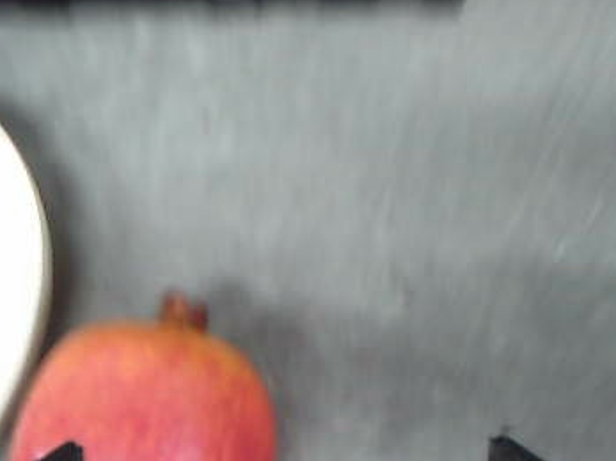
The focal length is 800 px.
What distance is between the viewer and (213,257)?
0.295 m

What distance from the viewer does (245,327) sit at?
0.283 m

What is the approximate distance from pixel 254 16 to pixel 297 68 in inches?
1.27

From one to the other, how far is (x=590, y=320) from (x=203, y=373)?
120 mm

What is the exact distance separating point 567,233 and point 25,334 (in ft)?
0.633

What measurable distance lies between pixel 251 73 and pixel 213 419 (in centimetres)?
15.2

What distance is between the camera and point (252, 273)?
0.946 feet

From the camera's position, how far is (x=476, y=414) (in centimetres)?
25.0

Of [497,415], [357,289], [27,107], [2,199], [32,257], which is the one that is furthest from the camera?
[27,107]

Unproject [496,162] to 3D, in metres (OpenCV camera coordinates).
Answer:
(0.063, -0.023, 0.274)

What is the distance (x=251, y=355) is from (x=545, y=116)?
0.129 meters

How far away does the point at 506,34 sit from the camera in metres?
0.288

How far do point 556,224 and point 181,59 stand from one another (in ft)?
0.534

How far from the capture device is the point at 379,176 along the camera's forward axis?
0.937ft

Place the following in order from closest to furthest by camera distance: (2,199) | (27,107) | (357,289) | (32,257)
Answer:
(357,289) < (32,257) < (2,199) < (27,107)

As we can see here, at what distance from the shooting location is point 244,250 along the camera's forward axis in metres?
0.293

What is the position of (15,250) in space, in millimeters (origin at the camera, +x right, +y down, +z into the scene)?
(-115, 8, 312)

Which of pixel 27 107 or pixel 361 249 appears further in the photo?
pixel 27 107

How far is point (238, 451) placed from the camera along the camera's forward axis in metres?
0.218

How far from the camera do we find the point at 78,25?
13.91 inches

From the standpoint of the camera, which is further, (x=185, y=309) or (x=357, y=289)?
(x=357, y=289)

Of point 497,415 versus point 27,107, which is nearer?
point 497,415

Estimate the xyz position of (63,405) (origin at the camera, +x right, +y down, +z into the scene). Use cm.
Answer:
(-6.6, 4.7, 21.4)
